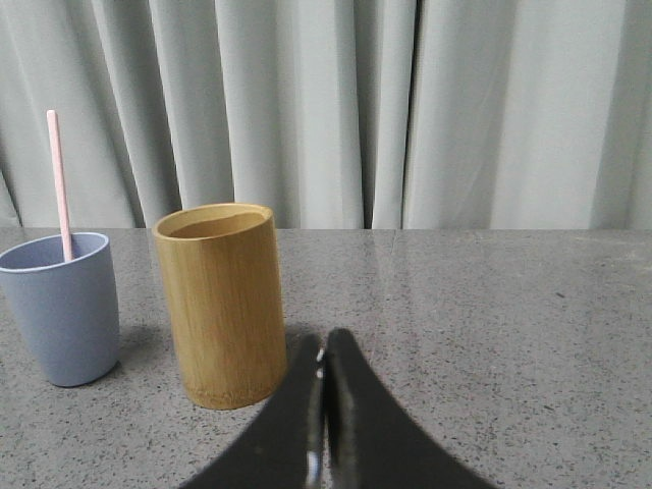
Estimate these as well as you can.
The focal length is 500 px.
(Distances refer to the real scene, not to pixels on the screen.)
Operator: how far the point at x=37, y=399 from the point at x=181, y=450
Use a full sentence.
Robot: A straight line from the point at x=37, y=399 to the point at x=181, y=450 would be 13.8 cm long.
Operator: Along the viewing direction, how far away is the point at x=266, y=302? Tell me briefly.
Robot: The point at x=266, y=302 sits 34.1 cm from the camera.
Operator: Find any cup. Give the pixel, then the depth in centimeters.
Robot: x=61, y=307, 35.6 cm
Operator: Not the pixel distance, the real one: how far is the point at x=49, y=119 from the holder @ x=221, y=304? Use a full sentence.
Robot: distance from the point at x=49, y=119 to the holder @ x=221, y=304 is roughly 22.1 cm
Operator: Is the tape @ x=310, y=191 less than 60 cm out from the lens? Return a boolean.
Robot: The camera can't see the tape from here.
